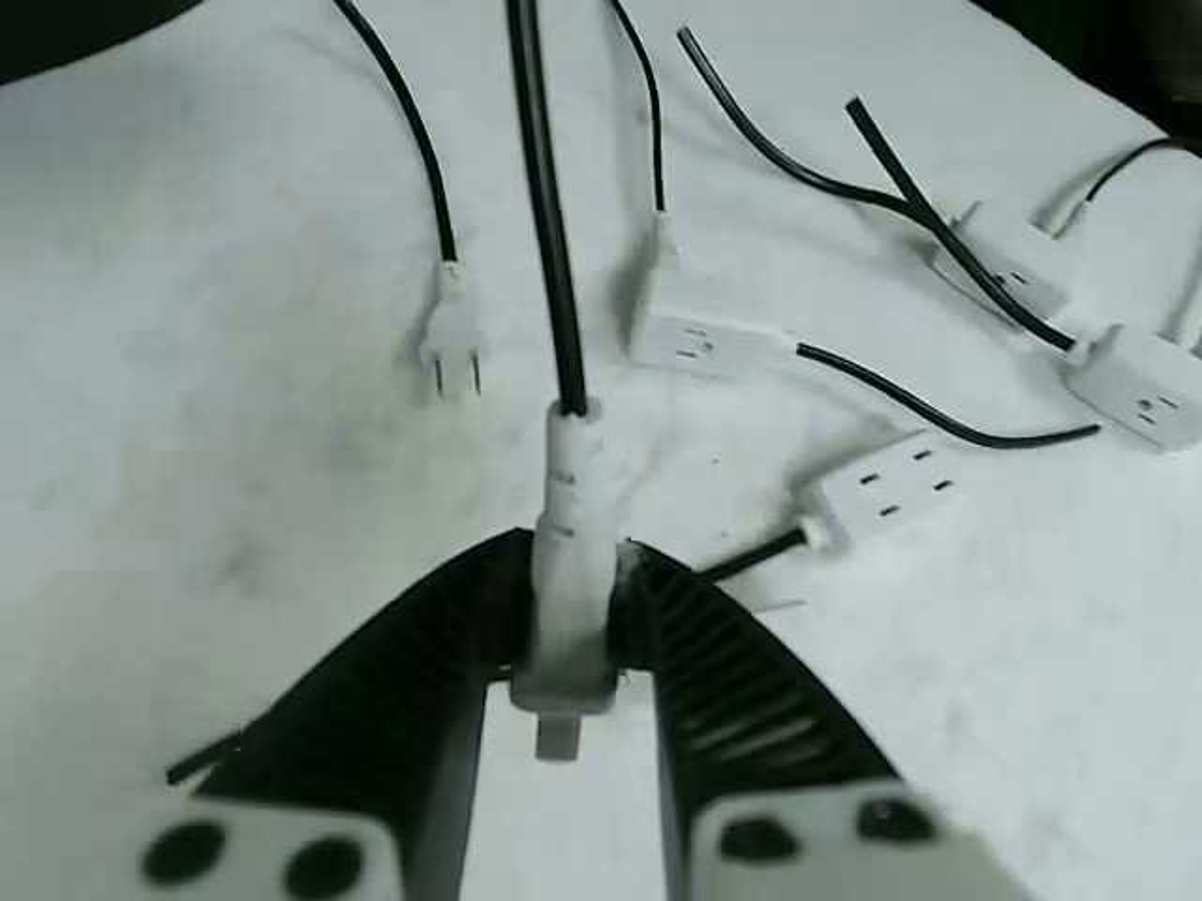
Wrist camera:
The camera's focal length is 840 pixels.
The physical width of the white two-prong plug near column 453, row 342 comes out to 0.019 m.
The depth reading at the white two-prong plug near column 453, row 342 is 0.288 m.
